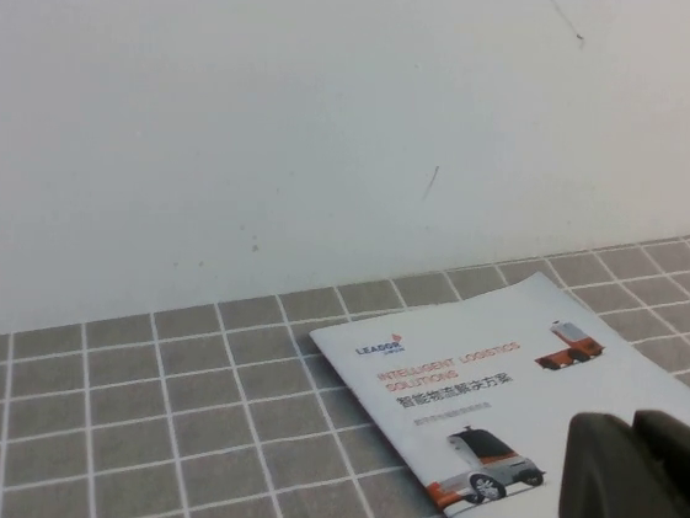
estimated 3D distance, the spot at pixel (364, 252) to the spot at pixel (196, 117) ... 19.6cm
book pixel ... (483, 382)
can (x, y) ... Not in frame
